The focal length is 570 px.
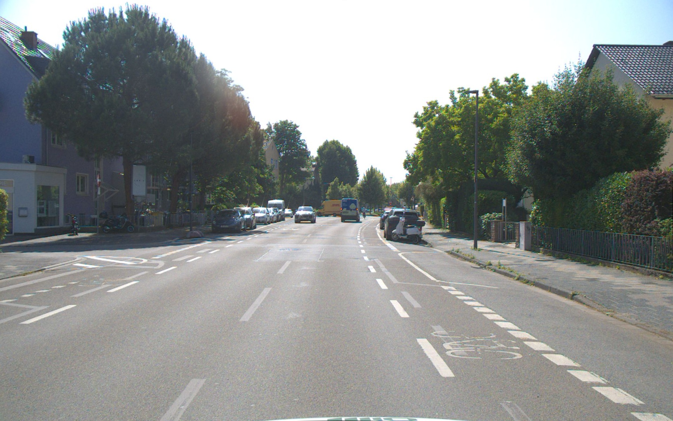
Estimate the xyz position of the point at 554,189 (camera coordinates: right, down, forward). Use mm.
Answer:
(7554, -592, 20100)

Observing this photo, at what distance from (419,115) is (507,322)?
3256cm

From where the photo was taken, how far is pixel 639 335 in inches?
292

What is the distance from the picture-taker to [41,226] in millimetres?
30518

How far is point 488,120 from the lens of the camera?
33.7 meters

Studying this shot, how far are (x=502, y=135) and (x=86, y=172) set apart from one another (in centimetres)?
2752

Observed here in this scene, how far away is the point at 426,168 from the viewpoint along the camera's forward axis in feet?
126

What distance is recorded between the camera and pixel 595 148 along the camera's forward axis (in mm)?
18525

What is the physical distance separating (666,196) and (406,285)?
740 centimetres

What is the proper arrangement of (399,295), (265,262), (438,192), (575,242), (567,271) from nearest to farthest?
(399,295)
(567,271)
(265,262)
(575,242)
(438,192)

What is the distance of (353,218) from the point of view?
64.8 metres

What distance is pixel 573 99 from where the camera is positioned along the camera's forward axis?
62.6ft

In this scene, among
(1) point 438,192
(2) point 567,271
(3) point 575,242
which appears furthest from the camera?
(1) point 438,192

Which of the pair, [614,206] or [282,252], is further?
[282,252]

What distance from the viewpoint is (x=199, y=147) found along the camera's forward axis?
37303 millimetres

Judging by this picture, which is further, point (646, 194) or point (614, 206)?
point (614, 206)

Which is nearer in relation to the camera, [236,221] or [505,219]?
[505,219]

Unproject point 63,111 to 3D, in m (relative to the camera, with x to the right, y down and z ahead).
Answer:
(-14.05, -4.62, 28.57)

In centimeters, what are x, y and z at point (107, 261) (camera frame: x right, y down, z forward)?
(-673, 148, 1626)

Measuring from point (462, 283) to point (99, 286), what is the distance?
714 centimetres

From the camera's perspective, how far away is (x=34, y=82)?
1117 inches

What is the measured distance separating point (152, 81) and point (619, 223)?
24.4m

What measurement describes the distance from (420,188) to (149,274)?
1453 inches
